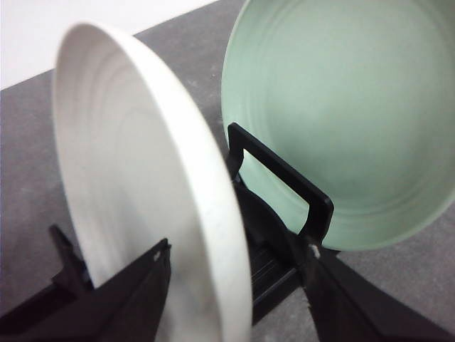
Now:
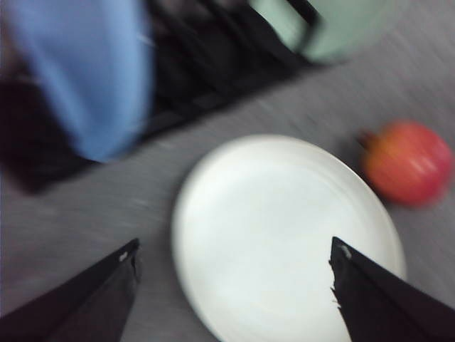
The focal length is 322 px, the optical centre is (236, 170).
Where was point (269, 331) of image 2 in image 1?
out of view
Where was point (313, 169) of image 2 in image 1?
out of view
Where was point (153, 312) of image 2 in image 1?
out of view
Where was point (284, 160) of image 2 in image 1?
out of view
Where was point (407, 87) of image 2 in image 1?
out of view
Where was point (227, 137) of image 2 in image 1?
out of view
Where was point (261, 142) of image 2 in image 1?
out of view
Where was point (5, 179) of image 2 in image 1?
out of view
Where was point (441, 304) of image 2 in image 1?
on the gripper
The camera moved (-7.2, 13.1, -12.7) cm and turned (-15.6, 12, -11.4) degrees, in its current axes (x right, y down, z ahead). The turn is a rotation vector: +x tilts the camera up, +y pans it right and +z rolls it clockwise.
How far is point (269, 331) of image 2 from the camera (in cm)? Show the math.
Match in image 1: out of view, so can't triangulate
Depth ≈ 27.4 cm
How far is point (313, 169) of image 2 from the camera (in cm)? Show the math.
Match in image 1: out of view, so can't triangulate
Depth ≈ 33.6 cm
